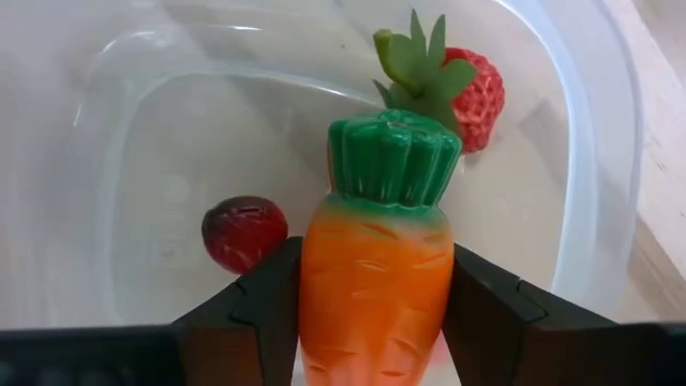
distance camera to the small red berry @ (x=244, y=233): 4.4 inches
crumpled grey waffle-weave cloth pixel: not in frame
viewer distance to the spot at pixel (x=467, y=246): 5.5 inches
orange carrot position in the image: (x=376, y=290)
